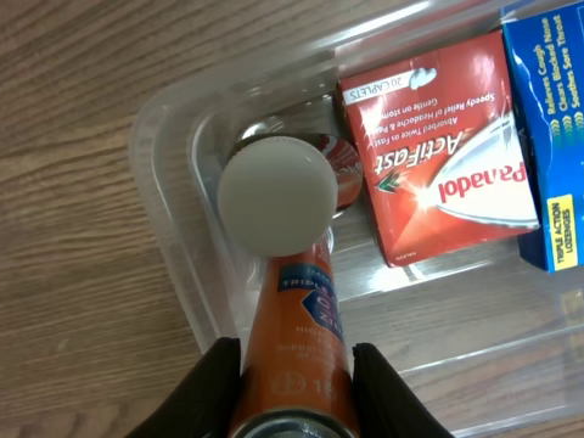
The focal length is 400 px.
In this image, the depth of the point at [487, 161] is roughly 17.1 centimetres.
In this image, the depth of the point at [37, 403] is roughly 24.9 centimetres.
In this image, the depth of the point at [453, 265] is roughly 21.9 centimetres.
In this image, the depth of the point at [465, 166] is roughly 17.2 centimetres.
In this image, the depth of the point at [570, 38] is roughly 16.0 centimetres.
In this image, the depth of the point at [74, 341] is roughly 23.8 centimetres.
